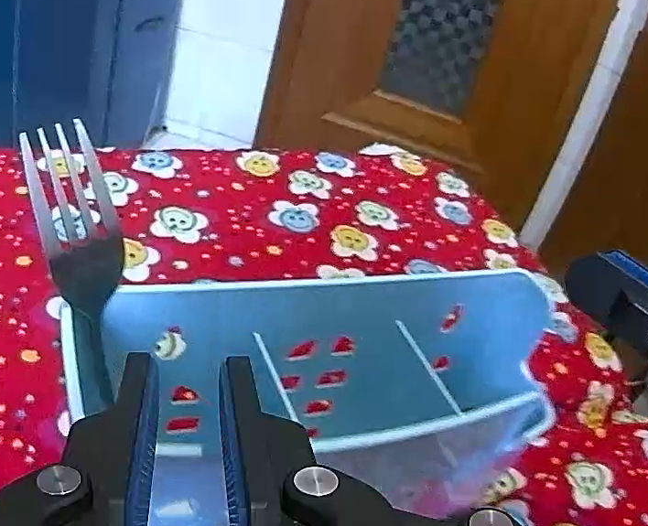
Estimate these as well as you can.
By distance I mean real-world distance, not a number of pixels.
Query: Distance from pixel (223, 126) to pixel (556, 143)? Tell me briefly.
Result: They're about 1.00 meters apart.
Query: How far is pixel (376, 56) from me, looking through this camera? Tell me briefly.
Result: It's 1.45 meters away.
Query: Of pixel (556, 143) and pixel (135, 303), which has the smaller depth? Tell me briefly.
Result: That would be pixel (135, 303).
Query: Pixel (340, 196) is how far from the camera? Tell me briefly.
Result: It's 0.46 meters away.
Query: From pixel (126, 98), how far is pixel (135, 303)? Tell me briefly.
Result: Around 1.31 meters, point to point.
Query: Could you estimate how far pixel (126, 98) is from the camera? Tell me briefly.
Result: Approximately 1.32 meters.
